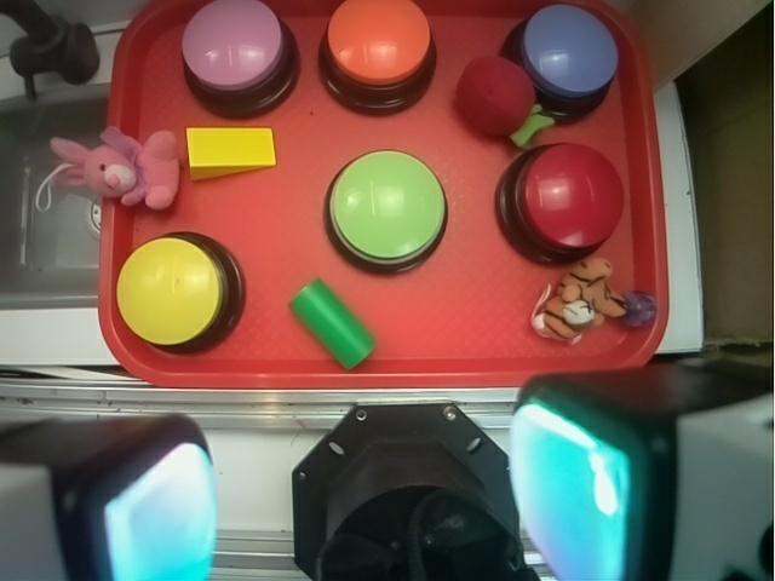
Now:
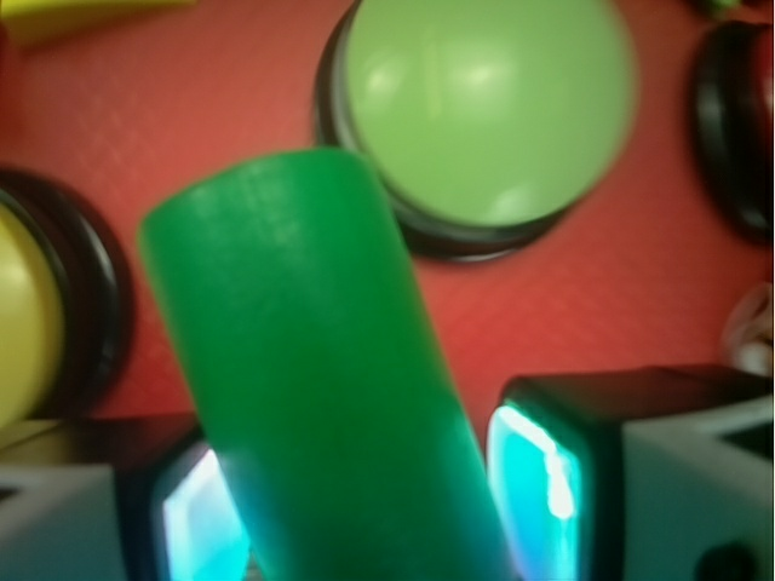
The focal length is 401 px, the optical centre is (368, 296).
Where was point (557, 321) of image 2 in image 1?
[436, 303]
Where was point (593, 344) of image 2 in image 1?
[455, 314]
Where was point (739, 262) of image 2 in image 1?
[536, 274]
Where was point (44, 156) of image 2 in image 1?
[206, 228]
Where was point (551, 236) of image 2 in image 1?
[431, 263]
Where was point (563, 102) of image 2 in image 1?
[418, 210]
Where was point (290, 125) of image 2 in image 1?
[314, 217]
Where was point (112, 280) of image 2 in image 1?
[239, 281]
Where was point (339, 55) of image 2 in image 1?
[333, 195]
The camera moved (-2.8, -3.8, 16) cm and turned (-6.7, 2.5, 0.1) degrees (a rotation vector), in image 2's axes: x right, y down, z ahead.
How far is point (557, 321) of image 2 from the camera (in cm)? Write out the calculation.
In image 1: (436, 303)
Lens distortion: small
With the camera's turn undone = (436, 303) rotated by (6.7, -2.5, -0.1) degrees = (418, 256)
Shift in x = 418 - 557 = -139 px
Pixels from centre = 418 - 368 = 50 px
Depth = (focal length · move right - pixels from centre · move ahead) / shift = (401 · (-2.8) - 50 · 16) / (-139) = (-1122.8 - 800) / (-139) = -1922.8 / (-139) = 13.8 cm
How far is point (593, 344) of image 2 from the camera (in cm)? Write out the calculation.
In image 1: (455, 314)
Lens distortion: small
With the camera's turn undone = (455, 314) rotated by (6.7, -2.5, -0.1) degrees = (437, 267)
Shift in x = 437 - 593 = -156 px
Pixels from centre = 437 - 368 = 69 px
Depth = (focal length · move right - pixels from centre · move ahead) / shift = (401 · (-2.8) - 69 · 16) / (-156) = (-1122.8 - 1104) / (-156) = -2226.8 / (-156) = 14.3 cm
